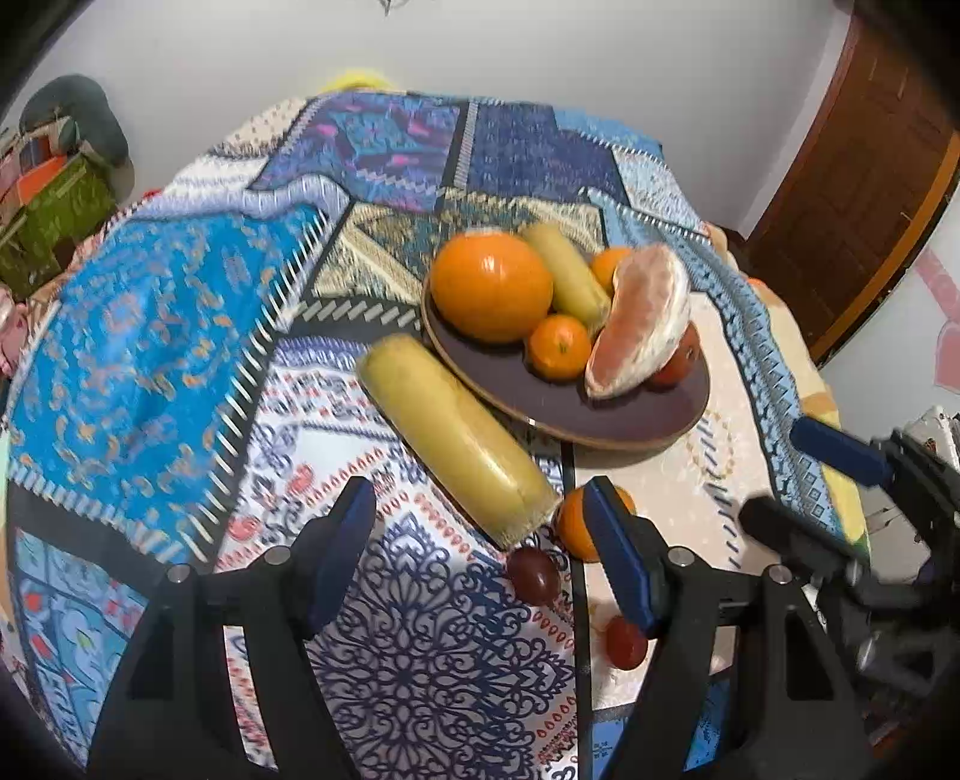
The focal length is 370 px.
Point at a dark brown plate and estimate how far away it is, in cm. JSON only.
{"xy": [600, 420], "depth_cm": 18.4}
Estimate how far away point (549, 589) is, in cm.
13.3
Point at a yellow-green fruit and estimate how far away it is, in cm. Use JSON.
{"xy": [570, 275], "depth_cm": 21.8}
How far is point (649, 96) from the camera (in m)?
0.989
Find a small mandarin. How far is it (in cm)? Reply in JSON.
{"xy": [560, 348], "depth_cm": 18.4}
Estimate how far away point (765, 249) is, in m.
1.514
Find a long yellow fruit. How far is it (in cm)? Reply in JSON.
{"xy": [456, 438], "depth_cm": 14.9}
